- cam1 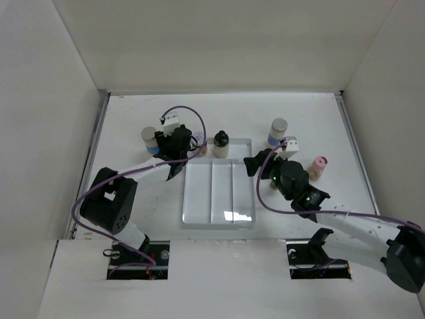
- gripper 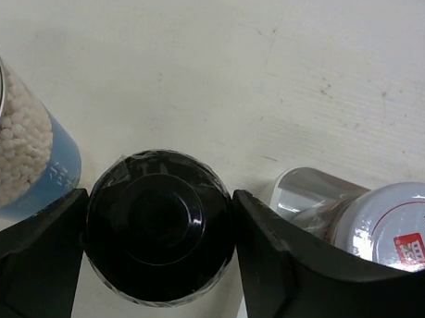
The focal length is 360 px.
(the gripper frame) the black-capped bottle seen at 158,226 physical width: 0.053 metres.
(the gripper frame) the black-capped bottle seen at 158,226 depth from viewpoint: 0.122 metres.
